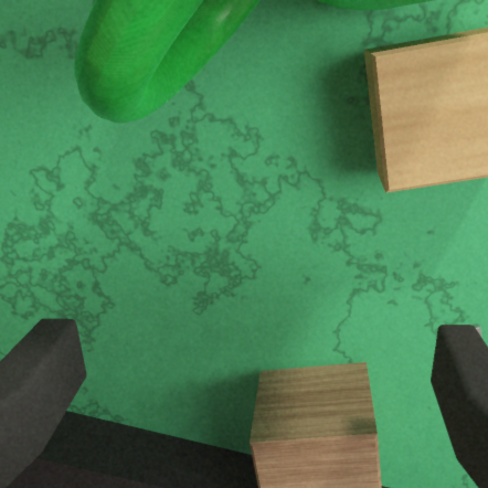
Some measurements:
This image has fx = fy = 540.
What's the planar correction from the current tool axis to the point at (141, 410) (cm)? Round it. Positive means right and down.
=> (-5, +6)
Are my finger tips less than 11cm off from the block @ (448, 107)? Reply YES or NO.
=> YES.
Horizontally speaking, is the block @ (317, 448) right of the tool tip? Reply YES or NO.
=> YES.
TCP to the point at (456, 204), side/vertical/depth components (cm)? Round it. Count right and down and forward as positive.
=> (+6, -2, +5)
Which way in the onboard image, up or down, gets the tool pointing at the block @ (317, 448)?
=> down
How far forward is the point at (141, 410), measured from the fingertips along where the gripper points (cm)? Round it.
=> 5
